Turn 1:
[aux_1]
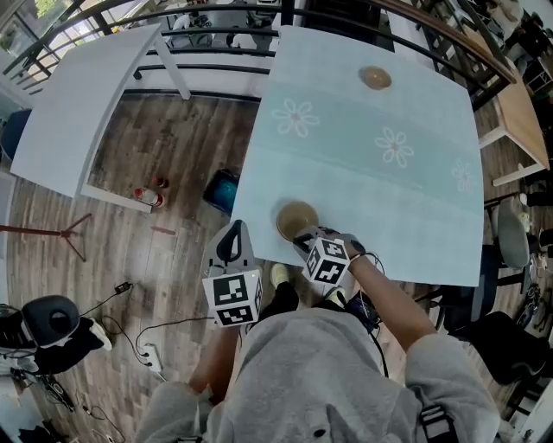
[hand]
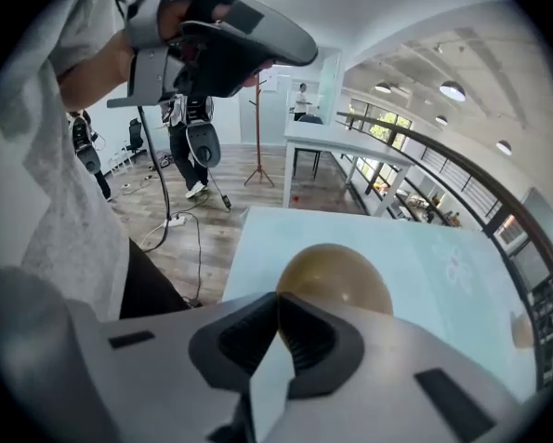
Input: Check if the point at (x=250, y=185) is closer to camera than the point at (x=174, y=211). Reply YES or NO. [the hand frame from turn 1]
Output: NO.
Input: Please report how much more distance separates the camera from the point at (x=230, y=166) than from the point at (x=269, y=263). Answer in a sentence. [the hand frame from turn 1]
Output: The difference in camera distance, the point at (x=230, y=166) minus the point at (x=269, y=263), is 2.05 meters.
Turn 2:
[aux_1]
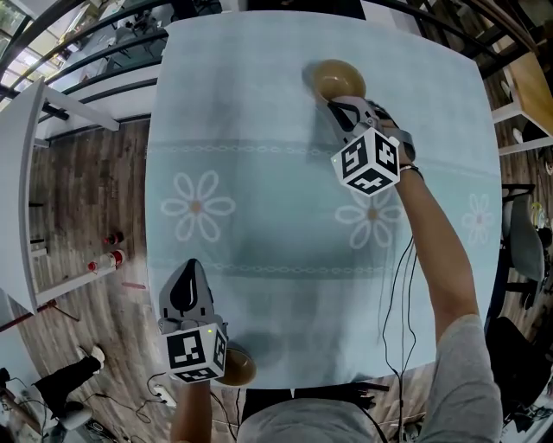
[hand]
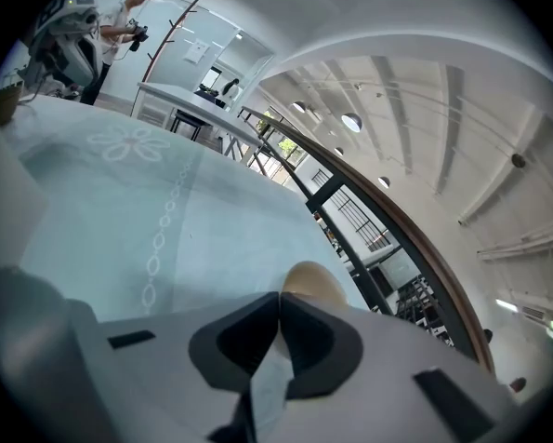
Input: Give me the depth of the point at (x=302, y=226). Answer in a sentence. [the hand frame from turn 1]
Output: Seen from the camera, the point at (x=302, y=226) lies at a depth of 0.27 meters.
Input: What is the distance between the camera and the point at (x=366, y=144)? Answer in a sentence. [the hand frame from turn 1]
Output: The camera is separated from the point at (x=366, y=144) by 0.89 meters.
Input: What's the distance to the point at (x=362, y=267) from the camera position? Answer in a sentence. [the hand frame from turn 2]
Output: From the lens, the point at (x=362, y=267) is about 0.46 meters away.
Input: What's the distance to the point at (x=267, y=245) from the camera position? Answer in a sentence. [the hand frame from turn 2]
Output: The camera's distance to the point at (x=267, y=245) comes out to 0.23 meters.
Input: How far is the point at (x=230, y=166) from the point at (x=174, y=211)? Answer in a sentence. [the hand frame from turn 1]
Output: The straight-line distance between the point at (x=230, y=166) and the point at (x=174, y=211) is 1.25 meters.
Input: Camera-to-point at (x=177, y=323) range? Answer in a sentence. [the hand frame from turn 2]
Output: The point at (x=177, y=323) appears at a camera distance of 0.09 meters.
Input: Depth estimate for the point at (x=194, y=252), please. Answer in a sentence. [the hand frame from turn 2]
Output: The z-distance from the camera to the point at (x=194, y=252) is 0.14 meters.
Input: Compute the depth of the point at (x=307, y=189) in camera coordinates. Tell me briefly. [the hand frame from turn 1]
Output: The scene depth at the point at (x=307, y=189) is 1.81 meters.
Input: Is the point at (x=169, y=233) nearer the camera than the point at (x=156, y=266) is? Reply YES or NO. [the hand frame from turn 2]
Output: NO.
